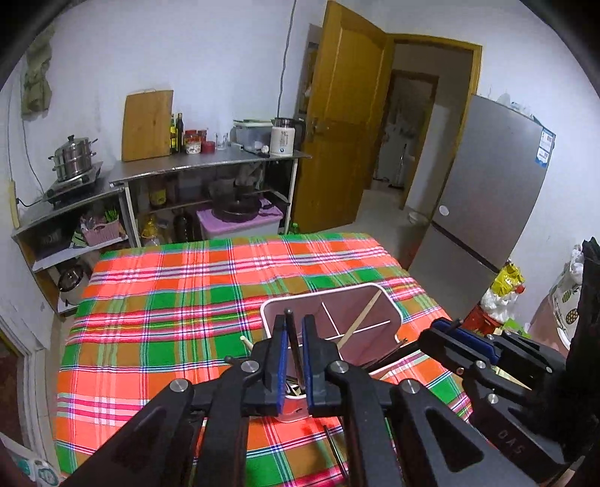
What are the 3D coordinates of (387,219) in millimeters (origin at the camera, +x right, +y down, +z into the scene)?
(1076, -513, 2581)

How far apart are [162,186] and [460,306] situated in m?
1.930

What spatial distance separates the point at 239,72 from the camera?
1139mm

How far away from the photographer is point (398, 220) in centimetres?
262.8

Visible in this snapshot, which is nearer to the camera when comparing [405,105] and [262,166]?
[262,166]

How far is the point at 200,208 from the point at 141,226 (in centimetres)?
43.5

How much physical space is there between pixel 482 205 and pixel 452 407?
3.308 feet

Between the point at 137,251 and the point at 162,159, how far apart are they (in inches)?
36.64

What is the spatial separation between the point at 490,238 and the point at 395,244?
1.288 metres

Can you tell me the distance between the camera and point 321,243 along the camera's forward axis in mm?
599

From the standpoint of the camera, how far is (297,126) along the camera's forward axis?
1.228 meters

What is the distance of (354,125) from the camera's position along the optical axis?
156.8 cm

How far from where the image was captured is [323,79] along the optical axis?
117.2 centimetres

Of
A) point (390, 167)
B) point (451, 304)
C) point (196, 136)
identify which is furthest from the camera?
point (390, 167)

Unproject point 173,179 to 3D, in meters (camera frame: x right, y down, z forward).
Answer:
(-0.793, -0.533, 1.258)

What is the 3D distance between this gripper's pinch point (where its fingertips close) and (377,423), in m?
0.084

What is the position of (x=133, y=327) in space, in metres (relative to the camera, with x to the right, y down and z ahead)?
(-0.272, 0.108, 0.300)

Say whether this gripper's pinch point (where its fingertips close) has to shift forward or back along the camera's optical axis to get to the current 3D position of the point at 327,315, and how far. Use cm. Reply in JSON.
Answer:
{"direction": "forward", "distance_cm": 12.4}

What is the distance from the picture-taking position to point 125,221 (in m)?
0.914

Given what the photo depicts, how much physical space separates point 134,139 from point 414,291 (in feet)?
5.229

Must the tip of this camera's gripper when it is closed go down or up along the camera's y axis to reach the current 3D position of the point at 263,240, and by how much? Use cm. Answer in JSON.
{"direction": "up", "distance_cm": 8.8}

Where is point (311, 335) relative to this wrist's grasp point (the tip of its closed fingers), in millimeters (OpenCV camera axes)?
(6, -2, -31)

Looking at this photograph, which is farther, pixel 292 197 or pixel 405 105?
pixel 405 105

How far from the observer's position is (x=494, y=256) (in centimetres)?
83.3

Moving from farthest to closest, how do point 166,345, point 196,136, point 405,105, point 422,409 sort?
point 405,105 > point 196,136 > point 166,345 > point 422,409

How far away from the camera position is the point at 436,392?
0.286m

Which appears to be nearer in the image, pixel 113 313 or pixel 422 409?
pixel 422 409
